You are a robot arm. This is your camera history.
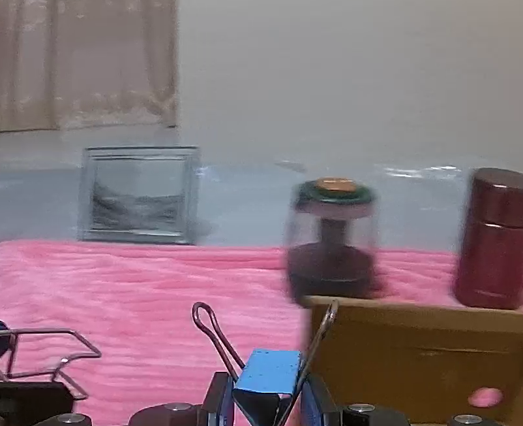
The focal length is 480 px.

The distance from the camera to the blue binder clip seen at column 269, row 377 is 0.14 m.
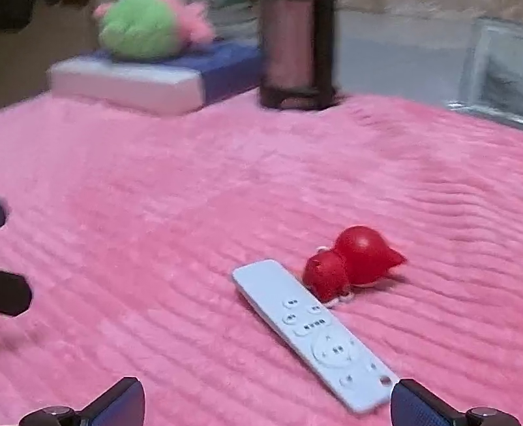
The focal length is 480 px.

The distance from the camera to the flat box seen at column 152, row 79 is 0.70 m.
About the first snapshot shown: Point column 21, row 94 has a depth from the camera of 2.07 m.
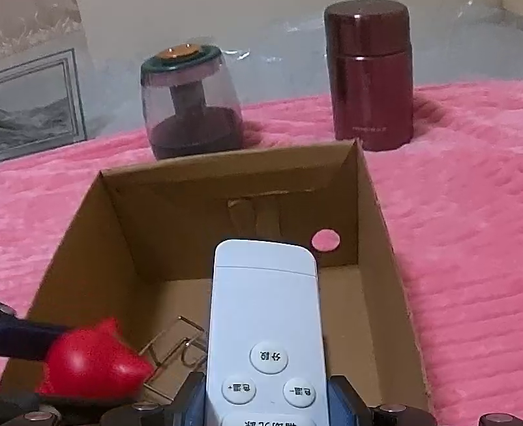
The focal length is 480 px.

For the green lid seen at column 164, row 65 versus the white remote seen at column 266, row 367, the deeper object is the green lid.
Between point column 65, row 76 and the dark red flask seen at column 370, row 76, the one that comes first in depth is the dark red flask seen at column 370, row 76.
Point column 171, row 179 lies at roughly 0.38 m from the camera.
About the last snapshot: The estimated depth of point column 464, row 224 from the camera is 0.46 m.
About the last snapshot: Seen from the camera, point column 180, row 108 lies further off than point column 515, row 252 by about 0.17 m.
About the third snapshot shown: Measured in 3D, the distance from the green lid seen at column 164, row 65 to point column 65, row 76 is 0.33 m.
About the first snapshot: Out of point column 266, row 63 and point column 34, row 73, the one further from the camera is point column 34, row 73.
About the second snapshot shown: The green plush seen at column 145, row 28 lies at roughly 0.75 m from the camera.
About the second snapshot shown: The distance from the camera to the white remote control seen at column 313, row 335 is 0.29 m.
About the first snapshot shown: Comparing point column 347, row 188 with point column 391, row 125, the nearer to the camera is point column 347, row 188.
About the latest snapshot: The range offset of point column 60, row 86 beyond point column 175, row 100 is 0.22 m.
